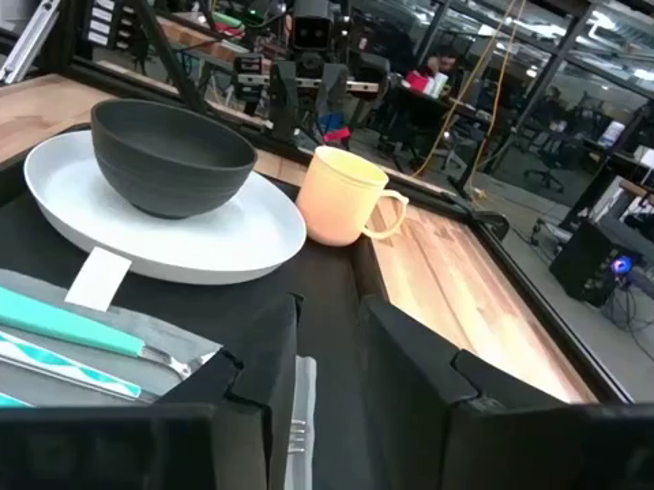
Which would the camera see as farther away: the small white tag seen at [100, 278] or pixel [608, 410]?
The small white tag seen at [100, 278] is more distant.

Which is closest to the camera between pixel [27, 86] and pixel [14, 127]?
Pretty sure it's pixel [14, 127].

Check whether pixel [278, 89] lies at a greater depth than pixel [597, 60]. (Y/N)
N

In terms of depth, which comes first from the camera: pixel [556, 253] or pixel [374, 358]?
Pixel [374, 358] is closer to the camera.

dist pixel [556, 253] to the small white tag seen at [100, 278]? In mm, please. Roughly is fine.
The distance is about 4385 millimeters.

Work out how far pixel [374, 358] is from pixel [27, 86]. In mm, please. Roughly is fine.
Around 675 millimeters.

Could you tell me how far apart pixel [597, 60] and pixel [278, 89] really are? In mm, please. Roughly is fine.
I get 4583 millimeters.

